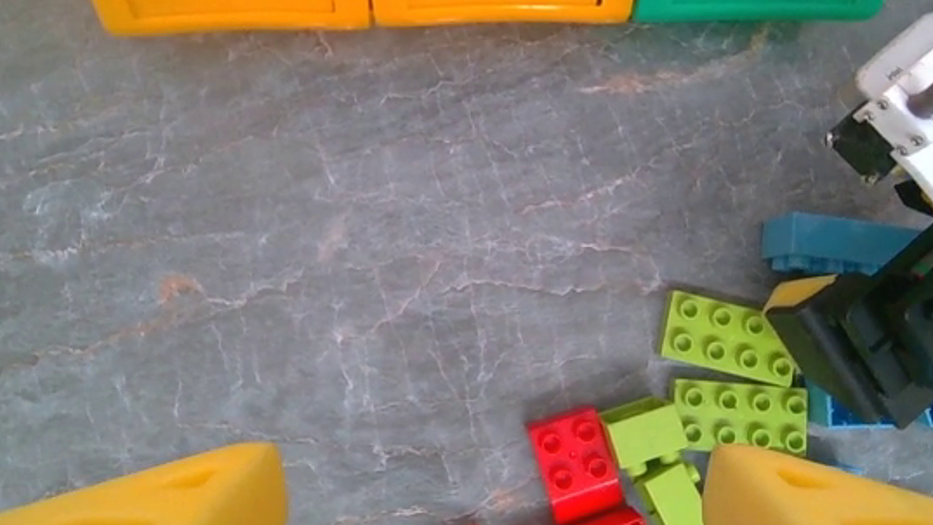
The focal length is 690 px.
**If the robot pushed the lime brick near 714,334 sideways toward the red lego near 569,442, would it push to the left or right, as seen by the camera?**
left

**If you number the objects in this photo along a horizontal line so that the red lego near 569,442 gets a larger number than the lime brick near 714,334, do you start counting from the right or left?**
right

